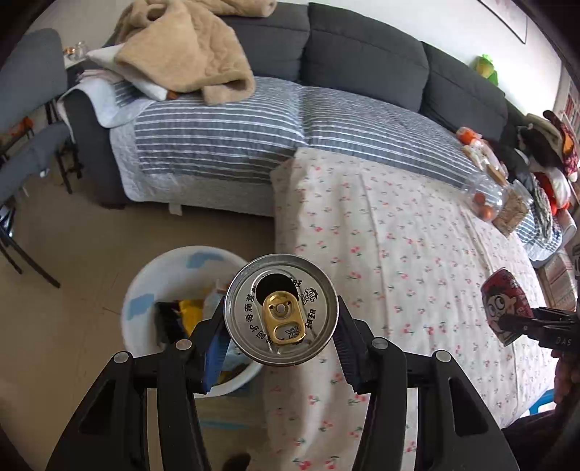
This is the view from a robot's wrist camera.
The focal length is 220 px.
(1) Estimate how far from the lens the spot at (159, 304) is. Give it in cm.
Solution: around 26.2 cm
(2) the camera and the spot at (233, 400) less than 54 cm apart?
Solution: yep
(3) Is the spot at (117, 349) nearer than 30 cm to the camera or not?
Solution: nope
